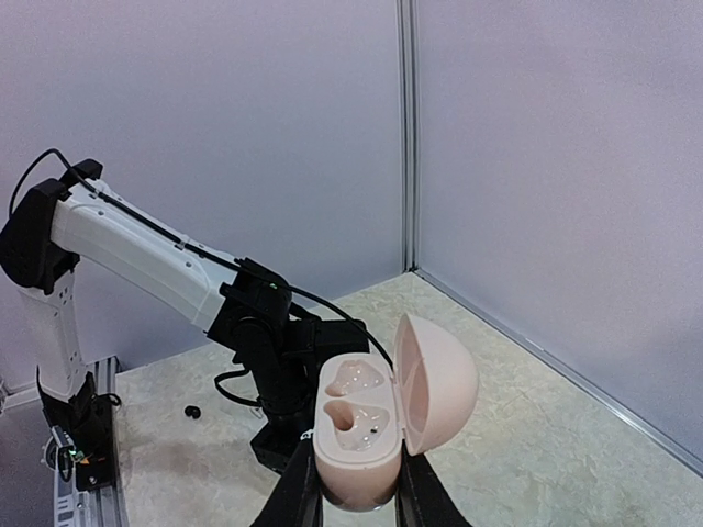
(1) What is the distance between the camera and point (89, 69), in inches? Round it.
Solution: approx. 18 in
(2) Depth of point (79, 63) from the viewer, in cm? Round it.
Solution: approx. 43 cm
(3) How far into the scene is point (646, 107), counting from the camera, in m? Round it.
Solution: approx. 0.36 m
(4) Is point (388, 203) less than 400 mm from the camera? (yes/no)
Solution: no
